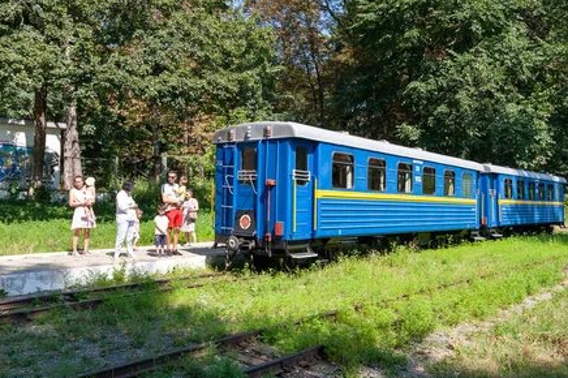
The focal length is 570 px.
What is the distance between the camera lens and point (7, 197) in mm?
21857

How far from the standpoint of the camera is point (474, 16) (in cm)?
2183

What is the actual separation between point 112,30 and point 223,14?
7666mm

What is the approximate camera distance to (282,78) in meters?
35.7

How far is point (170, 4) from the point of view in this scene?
1793 cm

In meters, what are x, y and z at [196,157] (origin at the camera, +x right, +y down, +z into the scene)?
(-4.01, -1.46, 25.95)

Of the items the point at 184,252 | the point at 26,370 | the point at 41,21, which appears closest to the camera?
the point at 26,370

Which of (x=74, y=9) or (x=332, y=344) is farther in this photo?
(x=74, y=9)

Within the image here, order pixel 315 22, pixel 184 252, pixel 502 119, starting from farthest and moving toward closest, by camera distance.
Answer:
pixel 315 22 > pixel 502 119 > pixel 184 252

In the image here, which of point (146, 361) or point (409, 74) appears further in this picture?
point (409, 74)

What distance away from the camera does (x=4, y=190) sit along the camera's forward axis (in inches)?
872

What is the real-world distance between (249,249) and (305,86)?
26368 mm

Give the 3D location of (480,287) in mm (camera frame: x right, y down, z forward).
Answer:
(3260, 1634, 9562)

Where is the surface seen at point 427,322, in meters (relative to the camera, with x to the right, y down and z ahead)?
(1.84, 1.70, 7.34)

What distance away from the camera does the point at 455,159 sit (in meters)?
16.6

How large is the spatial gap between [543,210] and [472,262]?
12.9 meters

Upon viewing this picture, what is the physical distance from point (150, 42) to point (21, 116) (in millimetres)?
10086

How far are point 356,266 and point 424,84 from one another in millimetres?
13071

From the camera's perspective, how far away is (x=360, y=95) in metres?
26.5

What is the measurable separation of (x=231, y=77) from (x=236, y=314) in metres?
14.4

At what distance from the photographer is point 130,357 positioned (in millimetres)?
6059

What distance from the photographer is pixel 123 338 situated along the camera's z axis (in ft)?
22.4
